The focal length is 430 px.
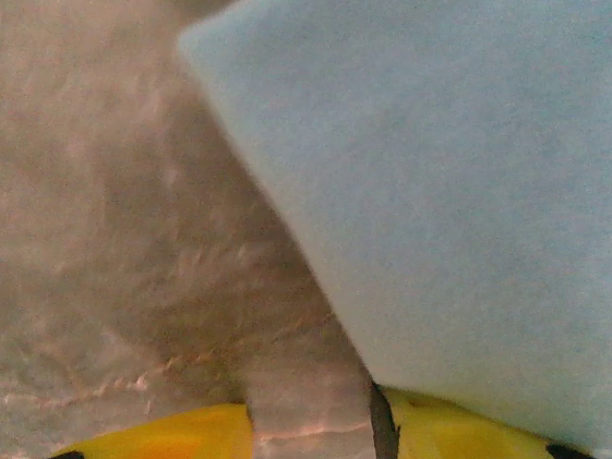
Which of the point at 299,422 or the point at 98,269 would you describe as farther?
the point at 299,422

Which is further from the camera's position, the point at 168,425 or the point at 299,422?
the point at 299,422

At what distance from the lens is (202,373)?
0.09m

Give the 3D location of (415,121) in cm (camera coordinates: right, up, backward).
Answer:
(1.6, 1.5, -6.2)

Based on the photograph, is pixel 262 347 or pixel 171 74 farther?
pixel 262 347

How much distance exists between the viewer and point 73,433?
0.307ft

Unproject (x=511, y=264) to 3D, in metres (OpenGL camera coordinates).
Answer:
(0.035, -0.006, -0.072)

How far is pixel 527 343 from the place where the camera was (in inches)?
3.05

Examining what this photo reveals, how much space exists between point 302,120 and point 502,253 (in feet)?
0.13

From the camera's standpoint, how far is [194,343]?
0.08 metres

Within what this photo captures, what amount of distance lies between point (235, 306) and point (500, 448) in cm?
4.9

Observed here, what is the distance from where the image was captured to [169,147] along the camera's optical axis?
0.06 m

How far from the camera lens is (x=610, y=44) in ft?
0.19

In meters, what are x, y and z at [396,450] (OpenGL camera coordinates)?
(0.015, -0.036, -0.069)

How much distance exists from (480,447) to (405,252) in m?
0.03

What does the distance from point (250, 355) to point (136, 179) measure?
40 millimetres

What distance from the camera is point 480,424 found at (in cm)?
7.0

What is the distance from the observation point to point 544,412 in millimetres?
81

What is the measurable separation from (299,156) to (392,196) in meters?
0.02

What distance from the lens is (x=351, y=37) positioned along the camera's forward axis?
0.186 ft

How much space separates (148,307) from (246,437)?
32mm
